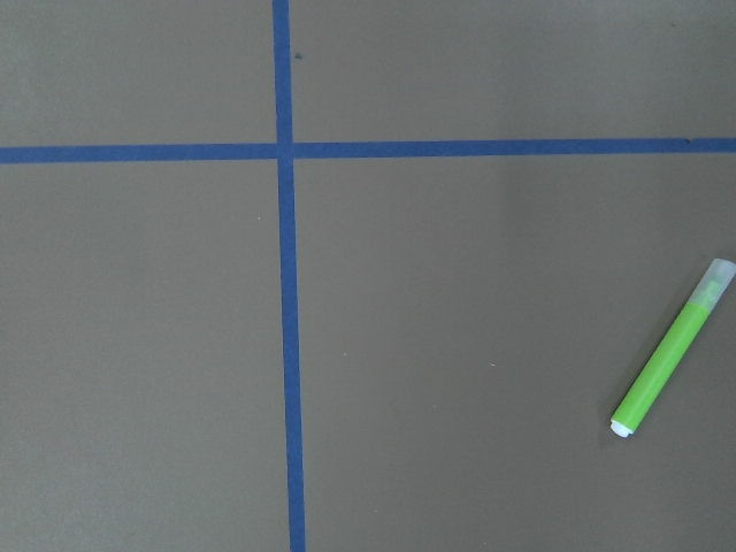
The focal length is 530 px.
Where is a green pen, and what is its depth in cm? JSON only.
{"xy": [696, 311], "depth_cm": 34.6}
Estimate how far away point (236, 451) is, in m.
0.340
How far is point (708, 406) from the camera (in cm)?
36.1
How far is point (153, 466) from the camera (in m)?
0.337
